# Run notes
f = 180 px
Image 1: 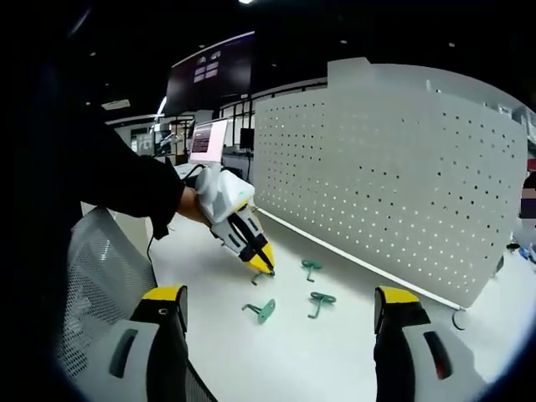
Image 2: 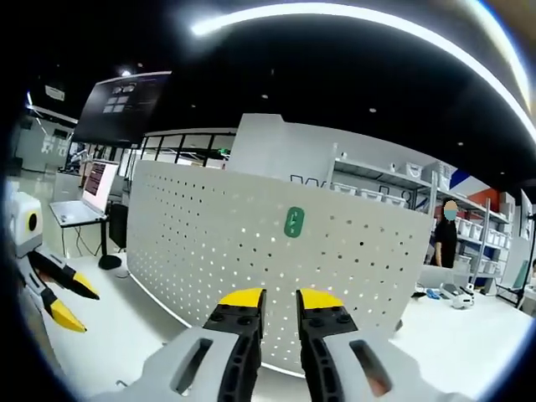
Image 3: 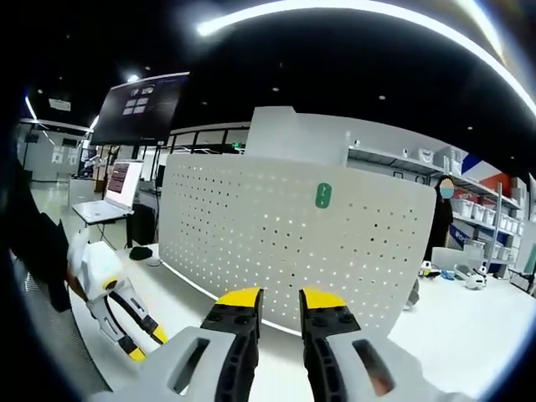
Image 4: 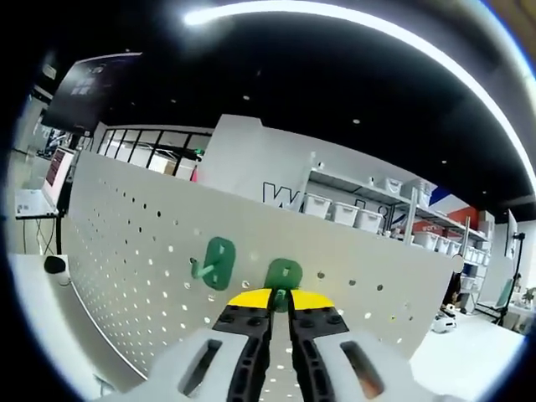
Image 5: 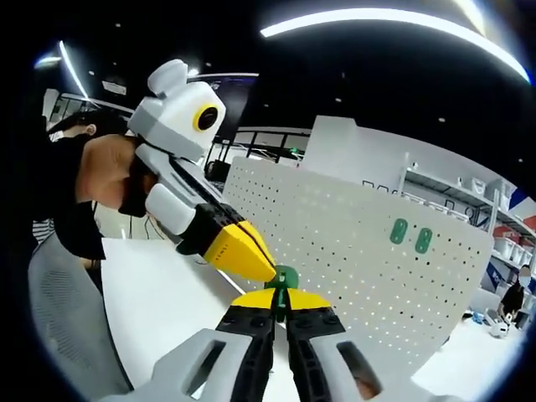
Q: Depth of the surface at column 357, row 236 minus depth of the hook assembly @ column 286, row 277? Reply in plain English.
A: Roughly 17.7 centimeters.
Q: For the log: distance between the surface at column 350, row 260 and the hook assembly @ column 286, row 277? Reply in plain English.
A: Around 22.8 centimeters, point to point.
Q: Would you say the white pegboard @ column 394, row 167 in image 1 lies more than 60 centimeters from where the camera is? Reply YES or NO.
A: NO
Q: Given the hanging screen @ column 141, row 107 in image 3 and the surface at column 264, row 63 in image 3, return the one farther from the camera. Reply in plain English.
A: The surface at column 264, row 63 in image 3, it's more distant.
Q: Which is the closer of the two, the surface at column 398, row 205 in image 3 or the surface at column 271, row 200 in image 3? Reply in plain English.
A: It looks like the surface at column 398, row 205 in image 3 is nearer.
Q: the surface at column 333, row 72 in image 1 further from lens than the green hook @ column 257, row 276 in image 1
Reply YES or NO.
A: YES
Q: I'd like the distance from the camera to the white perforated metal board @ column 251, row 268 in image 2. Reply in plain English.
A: It's roughly 27.4 centimeters from the lens.
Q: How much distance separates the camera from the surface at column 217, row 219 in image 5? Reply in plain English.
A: It's 10.3 centimeters away.
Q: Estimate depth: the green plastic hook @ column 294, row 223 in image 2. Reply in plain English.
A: Roughly 25.8 centimeters.
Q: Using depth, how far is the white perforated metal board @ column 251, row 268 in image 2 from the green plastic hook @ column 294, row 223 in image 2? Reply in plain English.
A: Approximately 10.3 centimeters.
